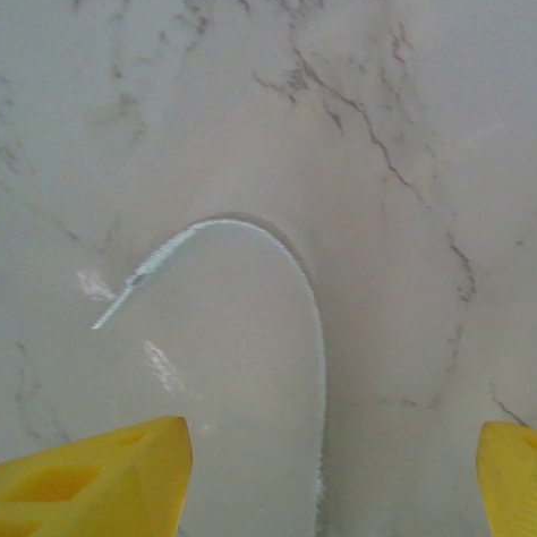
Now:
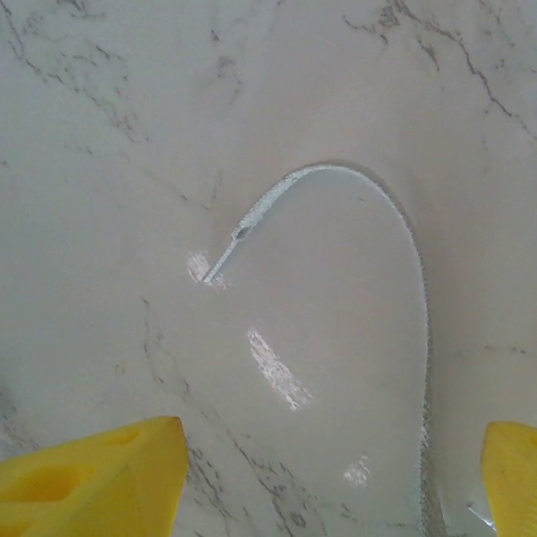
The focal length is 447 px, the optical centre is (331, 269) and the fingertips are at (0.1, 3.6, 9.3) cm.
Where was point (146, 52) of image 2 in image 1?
[37, 78]
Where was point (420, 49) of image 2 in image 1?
[327, 114]
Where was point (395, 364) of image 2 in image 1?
[294, 417]
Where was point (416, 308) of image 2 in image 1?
[315, 363]
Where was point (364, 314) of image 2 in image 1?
[264, 367]
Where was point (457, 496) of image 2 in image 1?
out of view
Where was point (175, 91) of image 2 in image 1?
[69, 123]
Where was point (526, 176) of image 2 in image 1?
[419, 242]
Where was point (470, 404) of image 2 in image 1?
[364, 456]
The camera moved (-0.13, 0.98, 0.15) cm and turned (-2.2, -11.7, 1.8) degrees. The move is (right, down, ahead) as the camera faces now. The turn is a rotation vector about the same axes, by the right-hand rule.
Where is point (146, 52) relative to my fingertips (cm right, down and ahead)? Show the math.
In image 1: (37, 78)
Lens distortion: small
With the camera's turn undone = (37, 78) rotated by (2.2, 11.7, -1.8) degrees = (145, 86)
Disparity in y = 86 − 52 = 34 px
Pixels from centre = 86 − 269 = -183 px
Depth = (focal length × move down − pixels from centre × move ahead) ÷ disparity = (447 × 0.98 − (-183) × 0.15) ÷ 34 = (438.06 − (-27.45)) ÷ 34 = 465.51 ÷ 34 = 13.7 cm
Right of the camera = (x − centre x) × depth ÷ focal length = (146 − 331) × 13.7 ÷ 447 = -5.7 cm
Down from the camera = (y − centre y) × depth ÷ focal length = (52 − 269) × 13.7 ÷ 447 = -6.7 cm
From the fingertips = (right, down, depth) − fingertips = (-5.7, -6.7, 13.7) − (0.1, 3.6, 9.3) = (-5.8, -10.3, 4.4) cm
If I closed now, would that point be between the fingertips? no
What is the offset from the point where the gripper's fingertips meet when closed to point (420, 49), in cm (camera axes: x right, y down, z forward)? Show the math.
In image 1: (327, 114)
Lens distortion: small
With the camera's turn undone = (327, 114) rotated by (2.2, 11.7, -1.8) degrees = (415, 90)
Disparity in y = 90 − 49 = 41 px
Pixels from centre = 90 − 269 = -179 px
Depth = (focal length × move down − pixels from centre × move ahead) ÷ disparity = (447 × 0.98 − (-179) × 0.15) ÷ 41 = (438.06 − (-26.85)) ÷ 41 = 464.91 ÷ 41 = 11.3 cm
Right of the camera = (x − centre x) × depth ÷ focal length = (420 − 331) × 11.3 ÷ 447 = 2.2 cm
Down from the camera = (y − centre y) × depth ÷ focal length = (49 − 269) × 11.3 ÷ 447 = -5.6 cm
From the fingertips = (right, down, depth) − fingertips = (2.2, -5.6, 11.3) − (0.1, 3.6, 9.3) = (2.1, -9.2, 2.0) cm
If I closed now, would that point be between the fingertips? no
